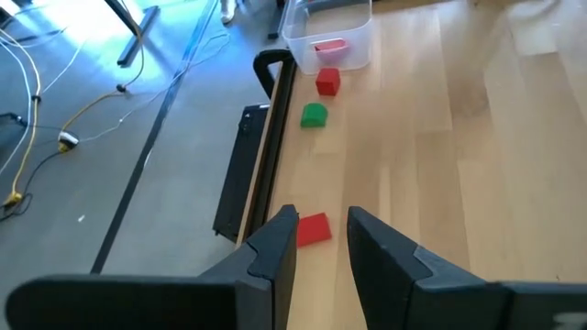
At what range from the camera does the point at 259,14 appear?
7.470ft

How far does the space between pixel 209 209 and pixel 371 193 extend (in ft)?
3.968

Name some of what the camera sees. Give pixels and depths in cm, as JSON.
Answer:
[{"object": "dark frame rail", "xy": [241, 174], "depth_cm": 89.4}]

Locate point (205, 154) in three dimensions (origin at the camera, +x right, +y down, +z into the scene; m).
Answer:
(-0.507, -0.080, 1.664)

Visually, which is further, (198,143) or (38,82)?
(38,82)

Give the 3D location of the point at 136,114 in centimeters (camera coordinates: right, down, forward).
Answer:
(-112.7, -38.5, 207.6)

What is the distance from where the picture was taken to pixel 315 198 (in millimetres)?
401

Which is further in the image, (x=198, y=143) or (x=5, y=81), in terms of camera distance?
(x=5, y=81)

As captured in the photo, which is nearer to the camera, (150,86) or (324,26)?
(324,26)

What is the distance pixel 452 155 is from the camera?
0.376 m

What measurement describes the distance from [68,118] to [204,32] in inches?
49.75

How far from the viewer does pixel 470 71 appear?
1.420ft

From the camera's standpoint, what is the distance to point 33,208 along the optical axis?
1.866 metres

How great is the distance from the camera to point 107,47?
275.2 cm

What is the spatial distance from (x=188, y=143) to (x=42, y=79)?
2176mm

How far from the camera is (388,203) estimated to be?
0.368 m

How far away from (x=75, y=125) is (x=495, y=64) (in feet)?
8.768

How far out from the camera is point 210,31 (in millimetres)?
2358
